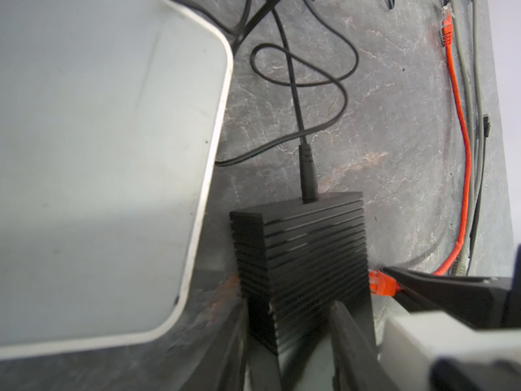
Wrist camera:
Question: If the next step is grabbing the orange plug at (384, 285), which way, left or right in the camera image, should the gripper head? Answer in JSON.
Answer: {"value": "right"}

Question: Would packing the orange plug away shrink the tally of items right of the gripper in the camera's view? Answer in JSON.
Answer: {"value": "yes"}

